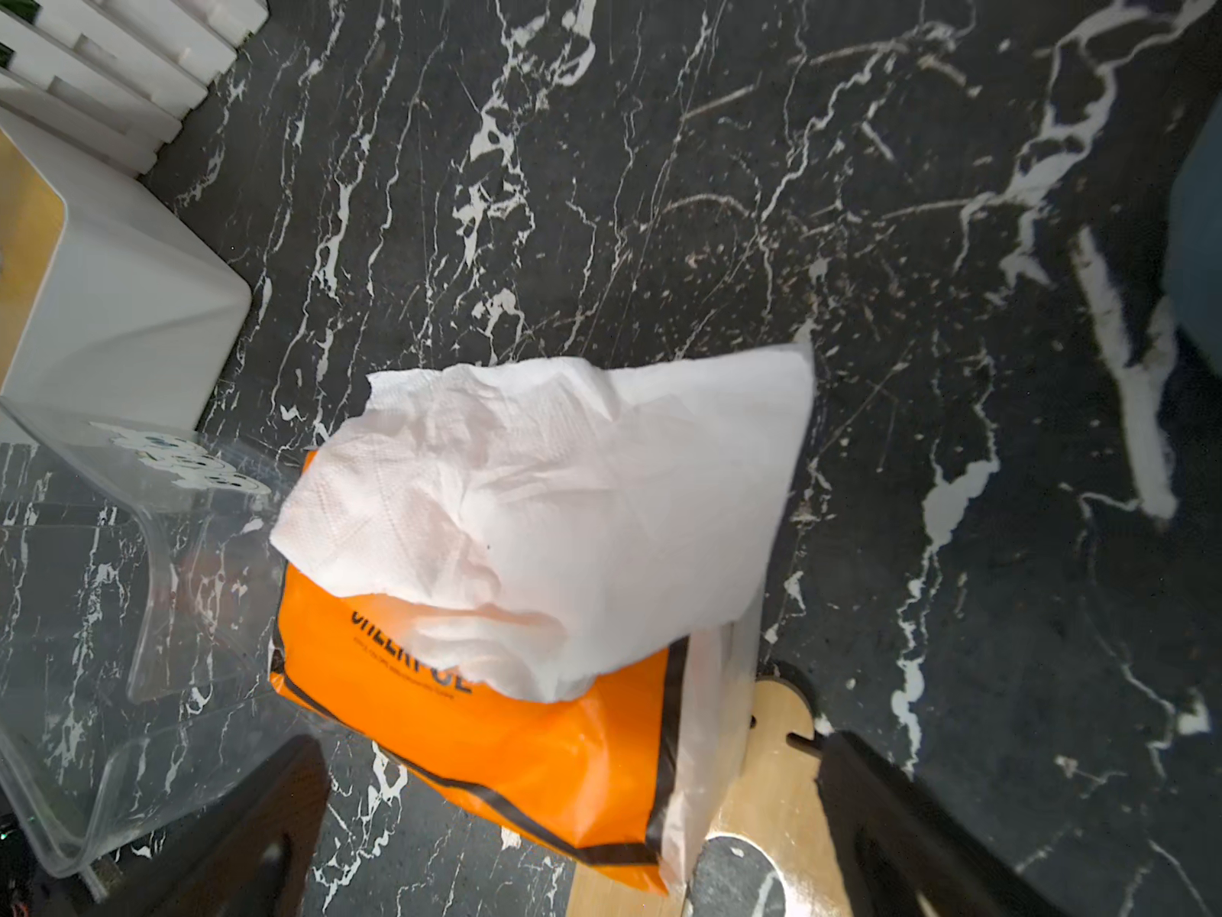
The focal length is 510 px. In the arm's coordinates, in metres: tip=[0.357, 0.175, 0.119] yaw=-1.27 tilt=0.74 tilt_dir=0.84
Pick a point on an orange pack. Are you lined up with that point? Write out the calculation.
Orange pack: pixel (563, 772)
Going straight down, the gripper lands at: (629, 715)
Offset right in the image ≈ -0.018 m
Offset up in the image ≈ -0.013 m
Image right, in the arm's axes = (cos(yaw), sin(yaw)) = (cos(-1.27), sin(-1.27)) = (0.296, -0.955)
Image up, in the arm's axes = (-sin(yaw), cos(yaw)) = (0.955, 0.296)
Move = offset right * image right + offset up * image up = -0.018 * (0.296, -0.955) + (-0.013) * (0.955, 0.296) = (-0.018, 0.013) m
Target = tip + move = (0.357, 0.175) + (-0.018, 0.013) = (0.339, 0.188) m
Length of the move = sqrt((-0.018)^2 + 0.013^2) = 0.022 m
Lined up (within 0.02 m)? 0.022 >= 0.02, so no
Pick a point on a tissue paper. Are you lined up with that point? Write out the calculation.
Tissue paper: pixel (512, 450)
Going straight down, the gripper lands at: (629, 715)
Offset right in the image ≈ -0.030 m
Offset up in the image ≈ 0.061 m
Image right, in the arm's axes = (cos(yaw), sin(yaw)) = (cos(-1.27), sin(-1.27)) = (0.296, -0.955)
Image up, in the arm's axes = (-sin(yaw), cos(yaw)) = (0.955, 0.296)
Move = offset right * image right + offset up * image up = -0.030 * (0.296, -0.955) + 0.061 * (0.955, 0.296) = (0.049, 0.047) m
Target = tip + move = (0.357, 0.175) + (0.049, 0.047) = (0.406, 0.222) m
Length of the move = sqrt(0.049^2 + 0.047^2) = 0.068 m
Lined up (within 0.02 m)? 0.068 >= 0.02, so no
